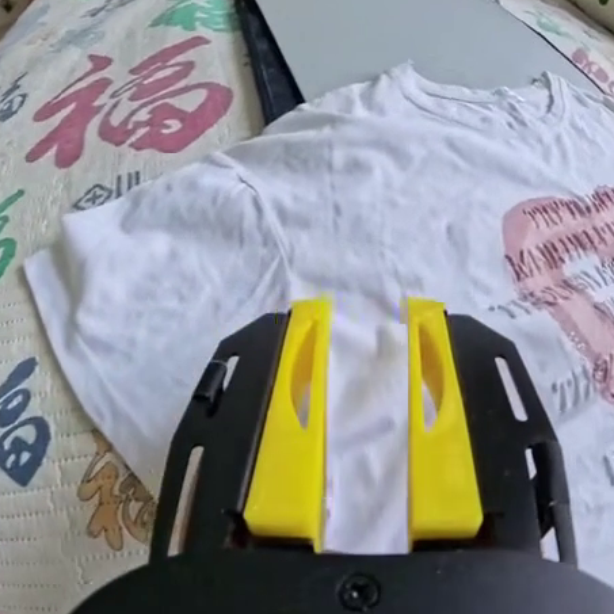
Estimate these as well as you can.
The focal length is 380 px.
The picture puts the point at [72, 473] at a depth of 24.1 cm.
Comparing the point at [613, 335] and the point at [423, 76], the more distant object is the point at [423, 76].
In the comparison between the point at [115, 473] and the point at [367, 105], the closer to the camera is the point at [115, 473].
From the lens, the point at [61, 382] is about 27.0 cm away.
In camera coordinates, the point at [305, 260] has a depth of 30.9 cm.
